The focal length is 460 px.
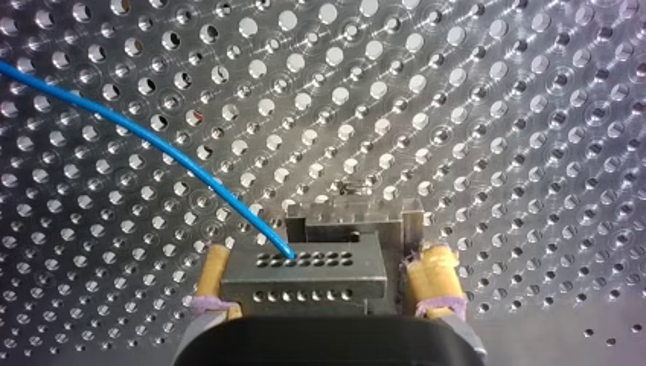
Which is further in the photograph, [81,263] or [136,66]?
[81,263]

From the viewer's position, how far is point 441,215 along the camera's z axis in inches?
11.59

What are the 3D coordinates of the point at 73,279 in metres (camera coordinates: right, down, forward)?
(-0.175, 0.058, 0.321)

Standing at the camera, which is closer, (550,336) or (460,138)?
(460,138)

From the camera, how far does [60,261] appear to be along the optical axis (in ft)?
1.029

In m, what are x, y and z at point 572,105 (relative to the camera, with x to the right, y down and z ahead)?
(0.140, -0.051, 0.261)

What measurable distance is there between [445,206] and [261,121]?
0.127m

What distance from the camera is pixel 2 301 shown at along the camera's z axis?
0.329 metres

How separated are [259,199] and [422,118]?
0.367 feet

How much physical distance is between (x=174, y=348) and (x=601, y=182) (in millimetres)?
314

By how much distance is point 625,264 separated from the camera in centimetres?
30.7

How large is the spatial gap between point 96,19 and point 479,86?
210 mm

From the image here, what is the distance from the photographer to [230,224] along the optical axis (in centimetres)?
30.0

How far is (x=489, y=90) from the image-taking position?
0.258m

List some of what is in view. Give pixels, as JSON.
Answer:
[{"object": "rigid connector", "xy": [297, 284]}, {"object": "blue cable", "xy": [156, 139]}]

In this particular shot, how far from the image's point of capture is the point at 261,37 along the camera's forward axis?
0.247 m

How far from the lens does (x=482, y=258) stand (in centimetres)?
30.7
